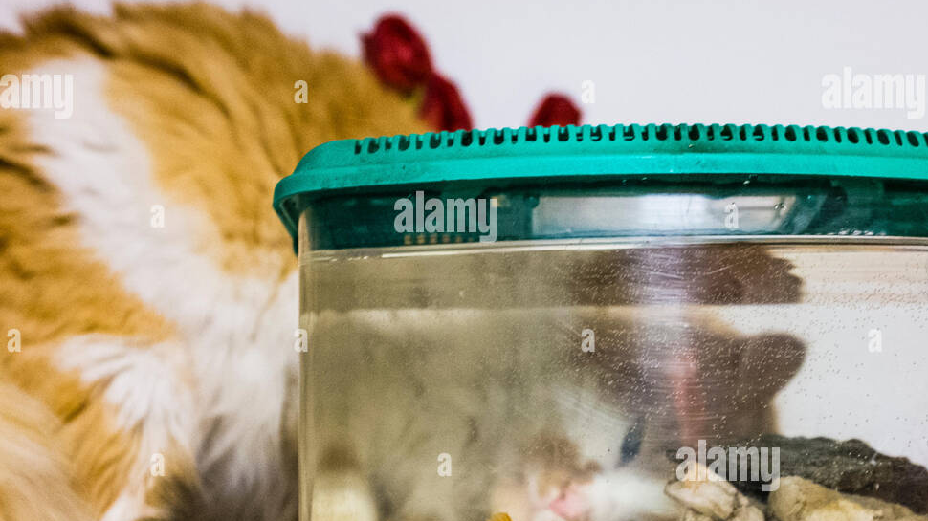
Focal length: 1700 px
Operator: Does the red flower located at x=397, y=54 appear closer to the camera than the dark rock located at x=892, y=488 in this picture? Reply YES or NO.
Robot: NO
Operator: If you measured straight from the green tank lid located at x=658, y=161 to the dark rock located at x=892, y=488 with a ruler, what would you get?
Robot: about 15.4 centimeters
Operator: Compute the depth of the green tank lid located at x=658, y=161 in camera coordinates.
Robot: about 64.6 centimeters
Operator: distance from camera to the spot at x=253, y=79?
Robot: about 90.9 centimeters
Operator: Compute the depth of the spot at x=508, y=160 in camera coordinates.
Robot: about 65.4 centimeters
